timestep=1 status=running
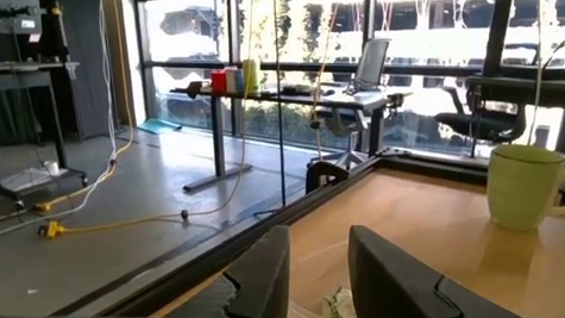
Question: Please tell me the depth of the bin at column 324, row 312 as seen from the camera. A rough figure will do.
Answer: 35 cm

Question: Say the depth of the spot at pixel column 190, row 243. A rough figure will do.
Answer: 211 cm

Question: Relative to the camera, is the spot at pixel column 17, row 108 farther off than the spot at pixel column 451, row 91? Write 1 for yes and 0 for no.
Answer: 1

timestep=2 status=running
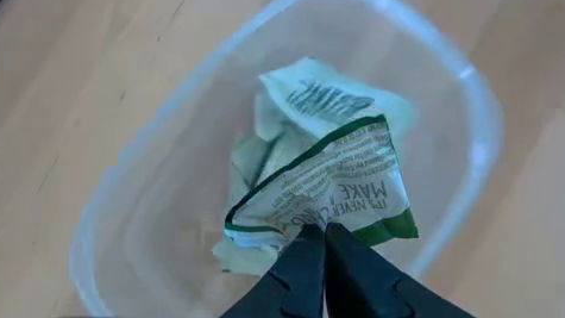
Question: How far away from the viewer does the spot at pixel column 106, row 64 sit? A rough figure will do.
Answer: 17 cm

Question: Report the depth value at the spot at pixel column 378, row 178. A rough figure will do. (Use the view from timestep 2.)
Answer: 11 cm

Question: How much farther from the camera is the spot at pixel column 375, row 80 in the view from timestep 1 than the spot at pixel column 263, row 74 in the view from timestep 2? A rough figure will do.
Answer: 273 cm

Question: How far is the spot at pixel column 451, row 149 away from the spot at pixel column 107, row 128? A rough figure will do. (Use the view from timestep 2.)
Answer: 16 cm

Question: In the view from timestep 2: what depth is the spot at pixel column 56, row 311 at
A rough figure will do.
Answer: 16 cm

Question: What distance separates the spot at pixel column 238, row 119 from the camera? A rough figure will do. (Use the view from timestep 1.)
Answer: 390 cm

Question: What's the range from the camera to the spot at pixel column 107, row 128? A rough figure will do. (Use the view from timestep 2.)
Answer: 17 cm

